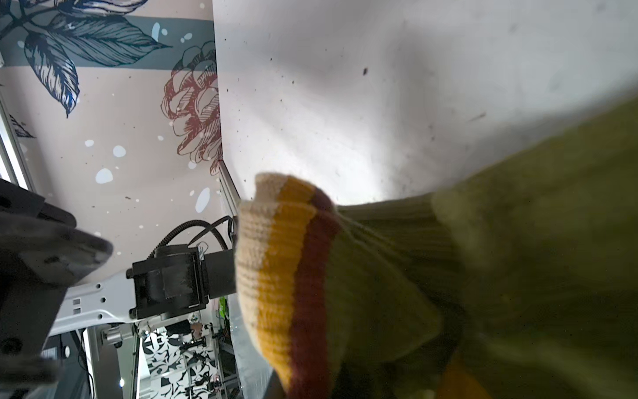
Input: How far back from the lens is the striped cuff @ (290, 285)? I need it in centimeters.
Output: 7.3 cm
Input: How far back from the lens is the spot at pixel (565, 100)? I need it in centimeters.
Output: 6.7 cm
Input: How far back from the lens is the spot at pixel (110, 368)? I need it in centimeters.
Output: 88.4 cm
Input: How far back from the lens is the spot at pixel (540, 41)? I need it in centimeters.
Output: 6.9 cm
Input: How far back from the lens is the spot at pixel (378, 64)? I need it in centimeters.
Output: 12.4 cm
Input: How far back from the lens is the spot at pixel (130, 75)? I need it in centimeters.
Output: 55.3 cm
